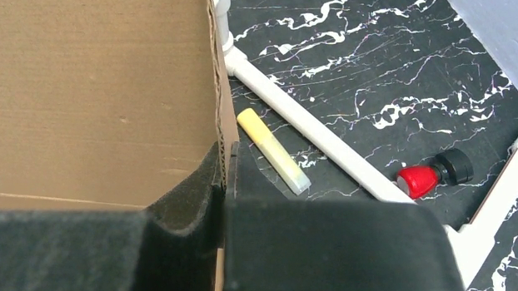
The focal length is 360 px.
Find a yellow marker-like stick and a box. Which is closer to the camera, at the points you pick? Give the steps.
Yellow marker-like stick: at (251, 123), depth ≈ 43.6 cm
Box: at (65, 110), depth ≈ 17.7 cm
Comparison: 17.7 < 43.6
Answer: box
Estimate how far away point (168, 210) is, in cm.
7.8
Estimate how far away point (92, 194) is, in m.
0.239
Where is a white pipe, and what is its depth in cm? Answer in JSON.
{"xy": [366, 175], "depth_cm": 40.7}
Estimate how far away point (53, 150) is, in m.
0.205
